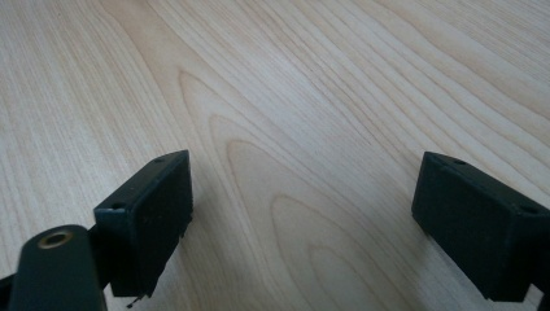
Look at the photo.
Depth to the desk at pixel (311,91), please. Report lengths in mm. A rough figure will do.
128
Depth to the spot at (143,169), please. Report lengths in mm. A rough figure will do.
77
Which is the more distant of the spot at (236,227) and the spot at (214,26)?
spot at (214,26)
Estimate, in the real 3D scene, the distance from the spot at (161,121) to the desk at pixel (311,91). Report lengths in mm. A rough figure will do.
67
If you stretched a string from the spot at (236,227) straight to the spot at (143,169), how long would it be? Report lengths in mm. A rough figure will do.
40
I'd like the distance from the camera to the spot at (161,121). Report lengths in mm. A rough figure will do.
121
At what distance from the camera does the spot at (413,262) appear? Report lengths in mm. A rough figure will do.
96
